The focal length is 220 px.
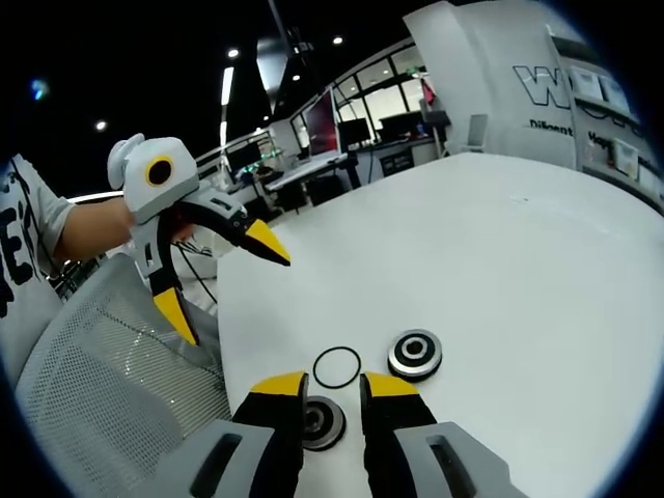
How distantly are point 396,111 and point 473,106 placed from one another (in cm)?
162.5

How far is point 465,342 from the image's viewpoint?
15.3 cm

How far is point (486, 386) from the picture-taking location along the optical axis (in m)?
0.114

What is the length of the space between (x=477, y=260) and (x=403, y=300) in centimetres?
11.3

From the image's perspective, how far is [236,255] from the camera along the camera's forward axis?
0.495 m

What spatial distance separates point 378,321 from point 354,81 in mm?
4275

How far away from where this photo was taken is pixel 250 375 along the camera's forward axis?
191mm

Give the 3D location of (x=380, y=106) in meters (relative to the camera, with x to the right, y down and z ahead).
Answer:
(0.757, -2.604, 2.890)

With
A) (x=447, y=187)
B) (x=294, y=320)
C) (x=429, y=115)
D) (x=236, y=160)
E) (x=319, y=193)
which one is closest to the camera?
(x=294, y=320)

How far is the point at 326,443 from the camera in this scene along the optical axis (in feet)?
0.349

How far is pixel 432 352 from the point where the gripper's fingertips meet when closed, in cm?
6.9

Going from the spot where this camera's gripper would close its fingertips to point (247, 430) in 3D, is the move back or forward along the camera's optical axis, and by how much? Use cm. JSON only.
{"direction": "back", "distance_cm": 7.2}

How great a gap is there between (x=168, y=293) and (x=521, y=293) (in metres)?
0.319

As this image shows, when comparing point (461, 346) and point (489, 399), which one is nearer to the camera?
point (489, 399)

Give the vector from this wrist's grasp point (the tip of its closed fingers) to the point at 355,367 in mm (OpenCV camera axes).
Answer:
(14, 26, 45)

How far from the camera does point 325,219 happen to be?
0.505 meters

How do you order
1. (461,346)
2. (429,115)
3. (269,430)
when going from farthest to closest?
(429,115)
(461,346)
(269,430)

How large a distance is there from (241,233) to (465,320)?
0.702ft

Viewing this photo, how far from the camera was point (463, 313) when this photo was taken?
0.178m

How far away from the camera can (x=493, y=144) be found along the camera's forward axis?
1.385m

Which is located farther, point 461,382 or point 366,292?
point 366,292

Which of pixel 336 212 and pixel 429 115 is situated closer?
pixel 336 212

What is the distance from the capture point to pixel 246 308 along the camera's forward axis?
11.51 inches

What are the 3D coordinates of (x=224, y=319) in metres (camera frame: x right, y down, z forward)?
(-0.161, 0.081, 0.288)

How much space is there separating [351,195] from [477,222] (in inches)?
15.47

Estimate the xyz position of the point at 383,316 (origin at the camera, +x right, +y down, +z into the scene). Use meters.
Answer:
(0.049, 0.052, 0.210)

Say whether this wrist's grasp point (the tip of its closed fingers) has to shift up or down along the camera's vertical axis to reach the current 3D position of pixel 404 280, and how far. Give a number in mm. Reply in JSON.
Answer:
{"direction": "up", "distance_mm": 43}
